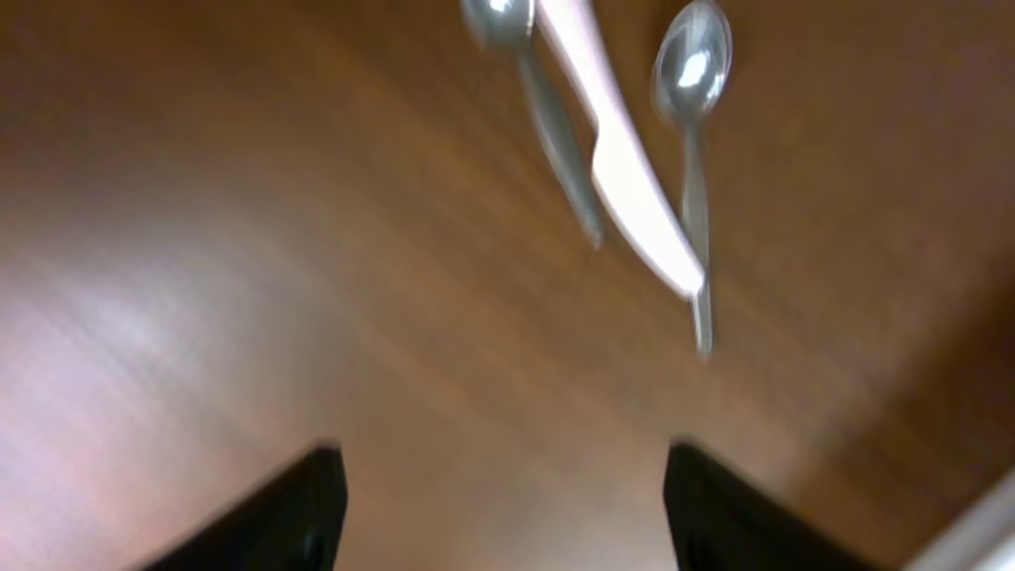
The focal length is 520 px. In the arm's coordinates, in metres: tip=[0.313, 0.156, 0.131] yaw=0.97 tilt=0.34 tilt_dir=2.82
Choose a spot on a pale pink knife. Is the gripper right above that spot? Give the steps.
Pale pink knife: at (625, 180)
Going straight down, the gripper lands at: (537, 322)
Gap right in the picture ≈ 0.038 m
Gap up in the picture ≈ 0.063 m
Picture right, in the arm's axes = (cos(yaw), sin(yaw)) = (cos(0.97), sin(0.97)) = (0.565, 0.825)
Picture up, in the arm's axes = (-sin(yaw), cos(yaw)) = (-0.825, 0.565)
Move = gap right × picture right + gap up × picture up = 0.038 × (0.565, 0.825) + 0.063 × (-0.825, 0.565) = (-0.031, 0.067) m
New position = tip + move = (0.313, 0.156) + (-0.031, 0.067) = (0.282, 0.223) m
Length of the move = √((-0.031)² + 0.067²) = 0.074 m
Lined up (within 0.02 m)? 0.074 ≥ 0.02, so no
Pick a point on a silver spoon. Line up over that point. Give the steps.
Silver spoon: at (695, 53)
Going straight down, the gripper lands at: (537, 322)
Gap right in the picture ≈ 0.060 m
Gap up in the picture ≈ 0.110 m
Picture right, in the arm's axes = (cos(yaw), sin(yaw)) = (cos(0.97), sin(0.97)) = (0.565, 0.825)
Picture up, in the arm's axes = (-sin(yaw), cos(yaw)) = (-0.825, 0.565)
Move = gap right × picture right + gap up × picture up = 0.060 × (0.565, 0.825) + 0.110 × (-0.825, 0.565) = (-0.057, 0.112) m
New position = tip + move = (0.313, 0.156) + (-0.057, 0.112) = (0.256, 0.268) m
Length of the move = √((-0.057)² + 0.112²) = 0.126 m
Already lined up (within 0.02 m)? 0.126 ≥ 0.02, so no
